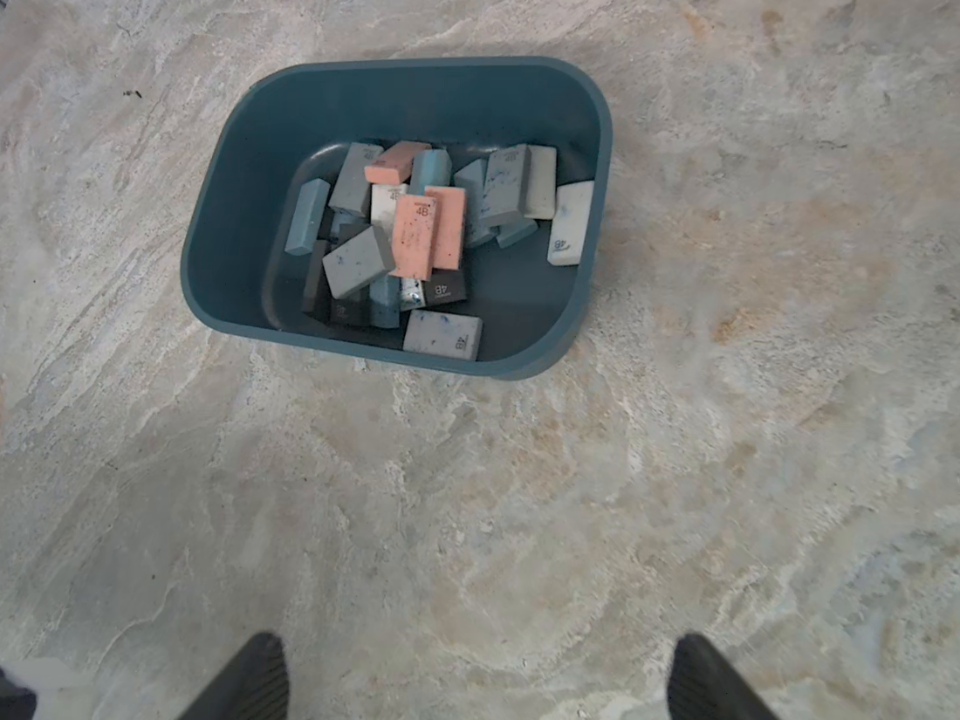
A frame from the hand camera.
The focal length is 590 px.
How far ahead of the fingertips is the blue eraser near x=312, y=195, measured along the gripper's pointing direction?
About 31.1 centimeters
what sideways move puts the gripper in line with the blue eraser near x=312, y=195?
Left by 11.1 centimeters
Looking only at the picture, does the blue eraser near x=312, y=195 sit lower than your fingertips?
No
